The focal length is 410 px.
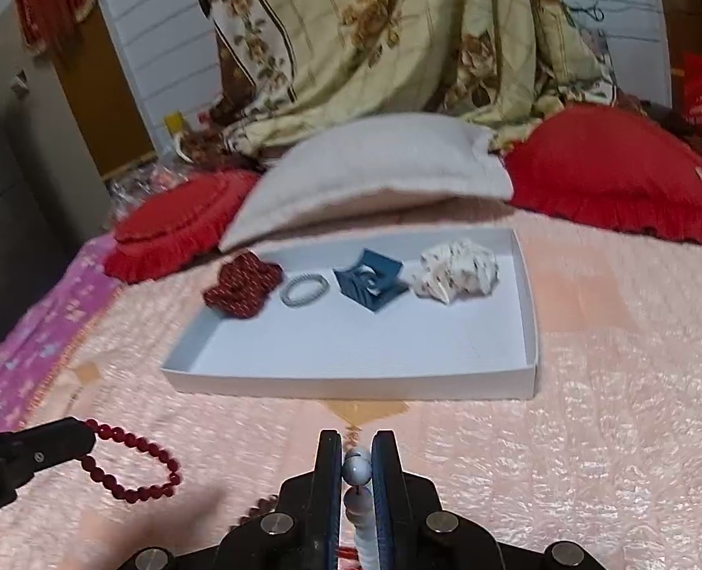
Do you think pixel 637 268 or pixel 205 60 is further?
pixel 205 60

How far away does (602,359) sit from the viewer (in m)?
0.27

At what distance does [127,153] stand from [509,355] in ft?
5.12

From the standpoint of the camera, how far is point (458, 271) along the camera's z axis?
35.1cm

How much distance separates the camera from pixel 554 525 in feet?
0.60

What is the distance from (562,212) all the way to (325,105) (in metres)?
0.73

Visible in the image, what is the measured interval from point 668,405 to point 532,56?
36.38 inches

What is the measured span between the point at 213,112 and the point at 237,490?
3.650ft

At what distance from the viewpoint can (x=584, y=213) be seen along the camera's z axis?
44.4cm

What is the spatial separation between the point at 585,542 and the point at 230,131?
1.16 meters

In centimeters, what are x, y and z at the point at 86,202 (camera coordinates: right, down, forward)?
(-120.5, -42.3, 156.2)

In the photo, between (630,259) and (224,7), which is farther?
(224,7)

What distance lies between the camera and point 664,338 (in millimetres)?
269

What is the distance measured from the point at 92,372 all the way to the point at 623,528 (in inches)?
22.98

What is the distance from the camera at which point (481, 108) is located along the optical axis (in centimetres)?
96.0

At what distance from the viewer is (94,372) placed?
45.1 centimetres

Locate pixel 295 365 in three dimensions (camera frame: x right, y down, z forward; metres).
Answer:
(-0.051, 0.073, 0.363)

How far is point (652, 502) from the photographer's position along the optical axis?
0.17 m

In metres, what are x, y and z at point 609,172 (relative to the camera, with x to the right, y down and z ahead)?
(0.328, -0.155, 0.432)

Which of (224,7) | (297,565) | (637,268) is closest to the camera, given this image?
(297,565)

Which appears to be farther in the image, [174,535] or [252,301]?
[252,301]

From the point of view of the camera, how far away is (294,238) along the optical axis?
1.958 ft

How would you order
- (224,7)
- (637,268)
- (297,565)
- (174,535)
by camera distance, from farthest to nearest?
(224,7) > (637,268) > (174,535) > (297,565)
